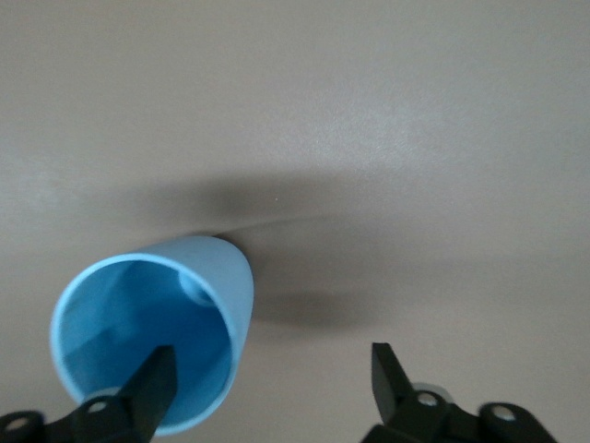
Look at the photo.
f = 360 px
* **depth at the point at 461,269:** 24.8 cm
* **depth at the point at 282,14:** 23.1 cm
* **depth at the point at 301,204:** 24.7 cm
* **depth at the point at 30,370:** 27.2 cm
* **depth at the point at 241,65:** 23.6 cm
